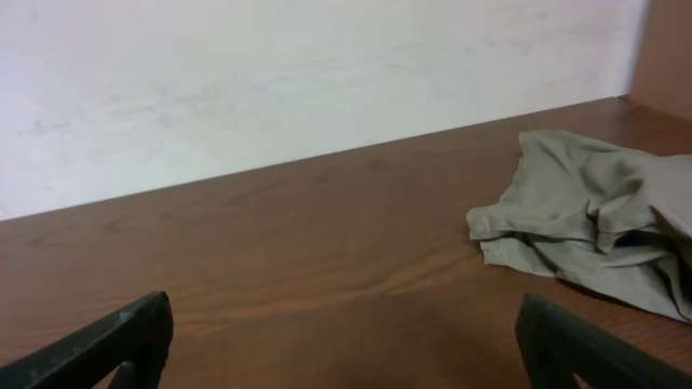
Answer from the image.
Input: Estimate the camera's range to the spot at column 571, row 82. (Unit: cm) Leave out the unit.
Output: 58.9
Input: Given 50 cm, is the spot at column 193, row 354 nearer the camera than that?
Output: yes
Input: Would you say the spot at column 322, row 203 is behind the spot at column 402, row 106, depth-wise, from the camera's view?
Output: no
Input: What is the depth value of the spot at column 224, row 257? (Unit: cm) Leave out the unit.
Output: 41.0
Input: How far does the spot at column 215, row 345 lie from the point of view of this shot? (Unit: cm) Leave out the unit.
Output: 30.4
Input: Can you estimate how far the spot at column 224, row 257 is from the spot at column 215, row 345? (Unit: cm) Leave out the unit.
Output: 12.4
